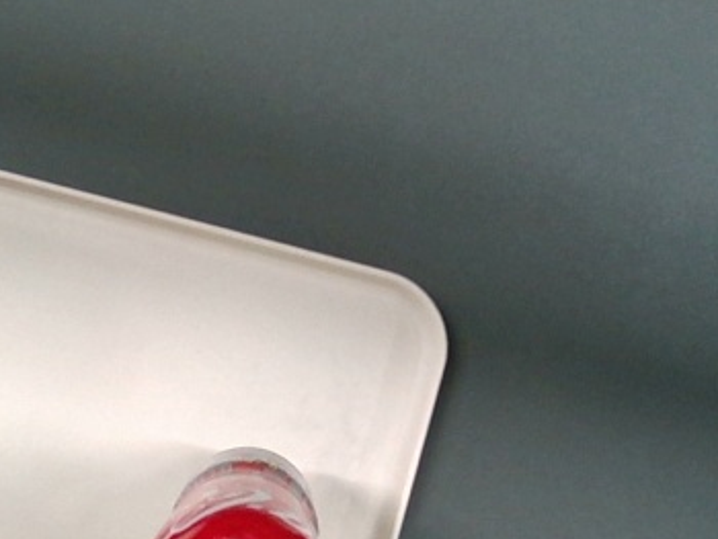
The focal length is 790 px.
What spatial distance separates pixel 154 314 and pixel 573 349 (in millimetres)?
194

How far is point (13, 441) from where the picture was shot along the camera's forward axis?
35.4 centimetres

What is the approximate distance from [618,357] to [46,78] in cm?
30.2

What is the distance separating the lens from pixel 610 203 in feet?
1.267

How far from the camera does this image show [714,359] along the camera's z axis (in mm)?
378

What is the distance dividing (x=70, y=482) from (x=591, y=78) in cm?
31.0

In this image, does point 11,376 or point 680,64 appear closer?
point 11,376

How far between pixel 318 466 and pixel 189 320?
0.091 meters

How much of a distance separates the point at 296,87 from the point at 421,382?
0.500 ft

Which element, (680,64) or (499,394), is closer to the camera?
(499,394)

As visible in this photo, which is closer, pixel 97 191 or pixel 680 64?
pixel 97 191

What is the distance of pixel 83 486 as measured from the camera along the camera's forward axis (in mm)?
352

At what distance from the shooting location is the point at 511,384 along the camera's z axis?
0.371 metres

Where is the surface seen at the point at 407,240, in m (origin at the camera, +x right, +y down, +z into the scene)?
(0.021, -0.013, 0.378)

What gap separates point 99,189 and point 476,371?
0.198m

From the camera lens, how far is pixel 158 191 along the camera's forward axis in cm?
37.5

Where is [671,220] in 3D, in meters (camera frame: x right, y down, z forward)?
(0.142, -0.021, 0.387)

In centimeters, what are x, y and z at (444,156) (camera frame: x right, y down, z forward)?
(3.9, -5.2, 38.5)

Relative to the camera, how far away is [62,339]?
0.362 m

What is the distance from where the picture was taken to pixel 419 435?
36.1 cm

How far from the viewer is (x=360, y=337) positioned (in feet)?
1.211
